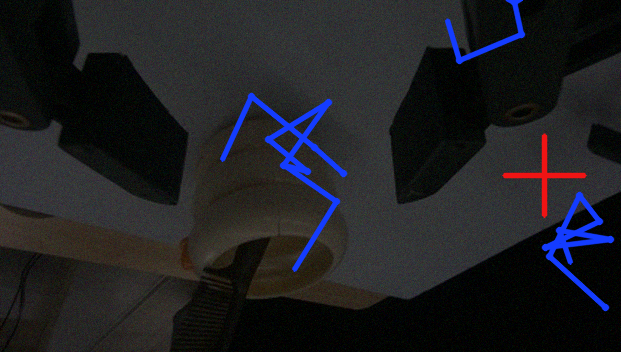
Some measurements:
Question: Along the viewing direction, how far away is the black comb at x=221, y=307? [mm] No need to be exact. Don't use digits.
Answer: One hundred ninety-one millimetres

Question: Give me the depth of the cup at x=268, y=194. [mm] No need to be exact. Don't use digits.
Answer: One hundred eighty-three millimetres

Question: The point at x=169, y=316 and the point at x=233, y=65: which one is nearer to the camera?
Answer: The point at x=233, y=65

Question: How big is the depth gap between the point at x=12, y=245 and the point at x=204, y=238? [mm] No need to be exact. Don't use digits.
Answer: One hundred forty-two millimetres

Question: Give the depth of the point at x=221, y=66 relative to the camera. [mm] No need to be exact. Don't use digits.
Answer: Two hundred three millimetres

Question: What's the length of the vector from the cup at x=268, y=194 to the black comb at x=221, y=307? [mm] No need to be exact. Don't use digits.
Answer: Seventy-five millimetres

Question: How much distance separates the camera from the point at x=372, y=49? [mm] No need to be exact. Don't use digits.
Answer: Two hundred eleven millimetres

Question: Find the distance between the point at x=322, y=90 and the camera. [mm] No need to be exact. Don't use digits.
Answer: Two hundred twenty-eight millimetres

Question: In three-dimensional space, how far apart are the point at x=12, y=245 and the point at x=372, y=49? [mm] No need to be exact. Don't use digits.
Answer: Three hundred ninety-five millimetres

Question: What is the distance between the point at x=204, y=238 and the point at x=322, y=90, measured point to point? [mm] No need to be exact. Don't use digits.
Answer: One hundred twenty-eight millimetres

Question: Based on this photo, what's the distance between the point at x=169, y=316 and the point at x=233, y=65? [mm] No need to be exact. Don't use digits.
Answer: Two thousand one hundred seventy-seven millimetres

